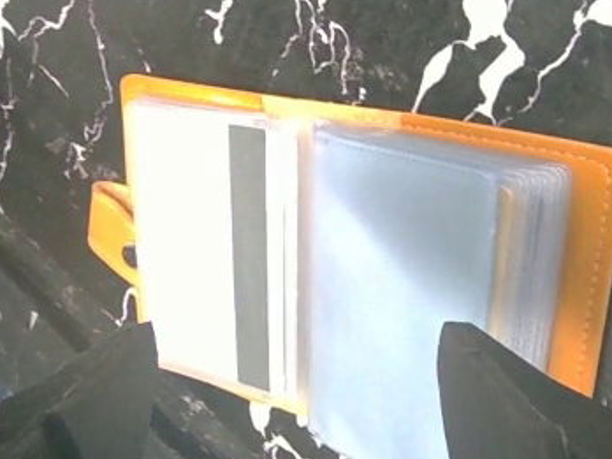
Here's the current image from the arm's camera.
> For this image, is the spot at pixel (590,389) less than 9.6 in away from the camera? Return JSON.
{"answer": true}
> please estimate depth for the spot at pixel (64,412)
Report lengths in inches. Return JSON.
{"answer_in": 3.7}
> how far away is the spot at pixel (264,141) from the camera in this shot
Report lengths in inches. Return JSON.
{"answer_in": 8.4}
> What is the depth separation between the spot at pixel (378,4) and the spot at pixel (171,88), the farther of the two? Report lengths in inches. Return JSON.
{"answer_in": 1.8}
